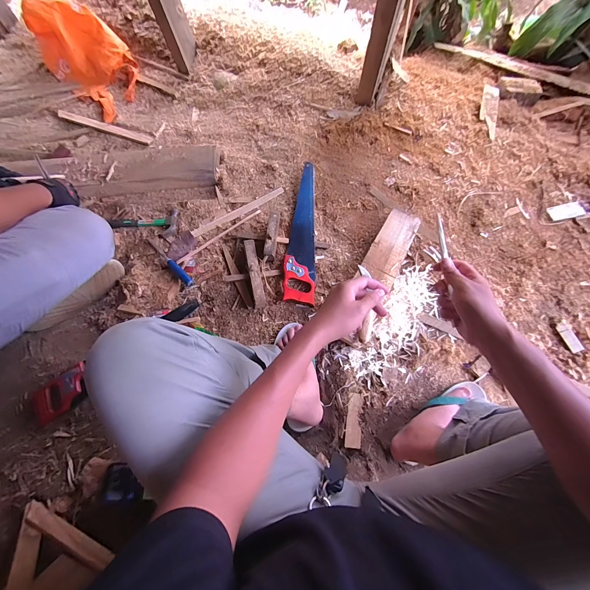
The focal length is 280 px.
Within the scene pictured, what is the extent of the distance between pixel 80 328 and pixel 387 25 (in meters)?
1.142

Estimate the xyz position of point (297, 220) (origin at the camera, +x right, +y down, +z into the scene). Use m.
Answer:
(0.009, -0.219, 0.829)

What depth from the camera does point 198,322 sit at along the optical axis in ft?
2.556

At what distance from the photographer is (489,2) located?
1.074 meters

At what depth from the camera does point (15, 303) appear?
590 mm

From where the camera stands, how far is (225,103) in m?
1.041

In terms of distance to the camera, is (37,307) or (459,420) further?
(37,307)

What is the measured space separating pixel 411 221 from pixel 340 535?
72.0 centimetres

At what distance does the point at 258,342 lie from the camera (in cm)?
77.0

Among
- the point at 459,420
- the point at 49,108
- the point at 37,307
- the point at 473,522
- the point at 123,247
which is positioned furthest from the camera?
the point at 49,108

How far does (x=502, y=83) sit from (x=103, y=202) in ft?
4.610

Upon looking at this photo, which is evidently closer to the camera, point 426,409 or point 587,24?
point 426,409

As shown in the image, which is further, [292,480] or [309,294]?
[309,294]

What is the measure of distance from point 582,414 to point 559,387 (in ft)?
0.099

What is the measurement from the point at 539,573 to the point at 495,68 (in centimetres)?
140.7

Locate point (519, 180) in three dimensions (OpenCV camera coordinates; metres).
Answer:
(0.686, -0.350, 0.861)

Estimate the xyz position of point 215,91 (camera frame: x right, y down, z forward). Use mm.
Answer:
(-295, -755, 1044)

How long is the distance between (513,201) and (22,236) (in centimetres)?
127.1

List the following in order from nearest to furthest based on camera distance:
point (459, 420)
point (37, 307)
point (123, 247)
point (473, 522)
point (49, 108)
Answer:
point (473, 522) < point (459, 420) < point (37, 307) < point (123, 247) < point (49, 108)

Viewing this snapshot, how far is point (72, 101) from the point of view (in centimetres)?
105.2

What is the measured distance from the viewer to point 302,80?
986mm

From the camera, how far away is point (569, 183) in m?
0.844

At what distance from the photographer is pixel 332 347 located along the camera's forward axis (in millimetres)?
746
